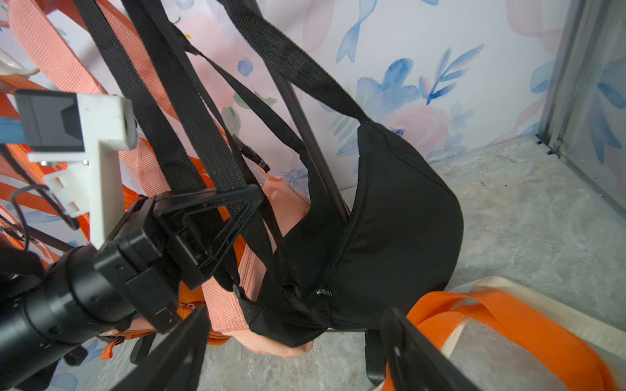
**If this photo were flipped left-to-right, would the rack post @ <299, 115> appear to the left or right of the black strap @ <203, 145>?**
left

**If you numbered the rack post @ <299, 115> and the black strap @ <203, 145> from left to right, which would get number 1: the black strap @ <203, 145> or the rack post @ <299, 115>?**
the black strap

